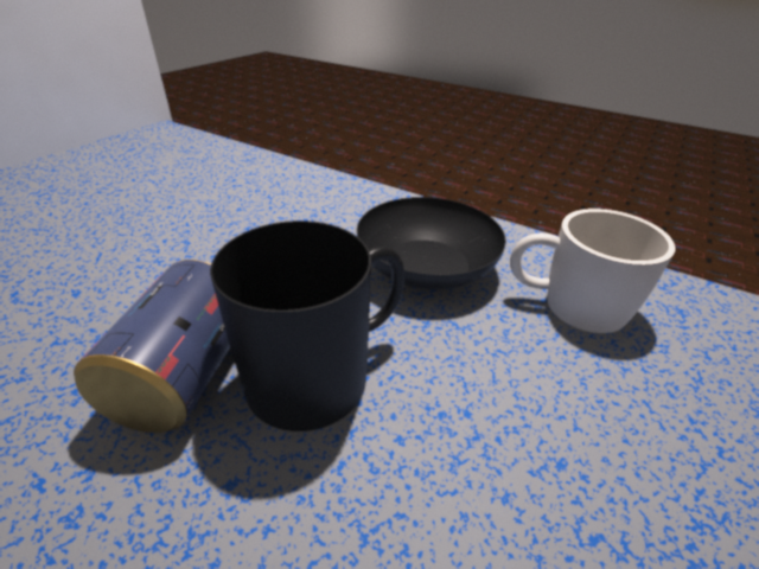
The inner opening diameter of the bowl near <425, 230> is 14.7cm.
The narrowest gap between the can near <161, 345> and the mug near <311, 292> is 0.9cm.
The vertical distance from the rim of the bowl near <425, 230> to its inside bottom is 3.8cm.
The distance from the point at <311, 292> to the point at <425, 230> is 19.9cm.
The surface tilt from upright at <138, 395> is 0°.
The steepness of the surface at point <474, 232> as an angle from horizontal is 49°.
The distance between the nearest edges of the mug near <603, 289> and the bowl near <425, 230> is 0.9cm.
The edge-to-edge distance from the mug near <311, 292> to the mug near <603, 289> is 11.7cm.
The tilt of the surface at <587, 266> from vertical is 1°.
